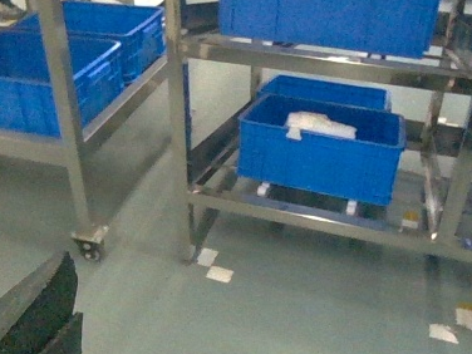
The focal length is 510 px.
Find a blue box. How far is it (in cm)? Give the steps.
Pixel: (348, 168)
Edges: (241, 132), (398, 161)
Size in pixels = sqrt((398 - 241)**2 + (161 - 132)**2) = 160 px
True size ~ 39.9 cm
Depth = focal length * true size / size in pixels = 510 * 39.9 / 160 = 127.2 cm
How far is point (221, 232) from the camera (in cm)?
159.4
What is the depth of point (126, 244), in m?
1.548
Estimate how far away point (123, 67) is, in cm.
155.2
